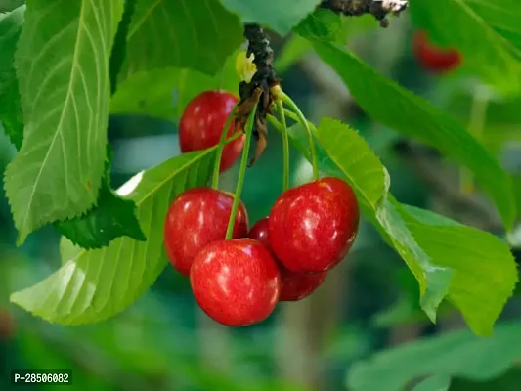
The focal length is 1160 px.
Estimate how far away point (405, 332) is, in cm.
67.4
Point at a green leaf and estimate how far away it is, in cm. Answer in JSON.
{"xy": [423, 236], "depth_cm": 29.2}
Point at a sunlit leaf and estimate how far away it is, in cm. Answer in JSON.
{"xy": [122, 256], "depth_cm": 29.8}
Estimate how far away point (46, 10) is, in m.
0.251
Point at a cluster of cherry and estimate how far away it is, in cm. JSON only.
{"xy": [256, 249], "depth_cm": 26.4}
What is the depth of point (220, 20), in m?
0.300
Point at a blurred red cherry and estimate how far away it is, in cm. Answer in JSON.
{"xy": [434, 55], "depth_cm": 54.2}
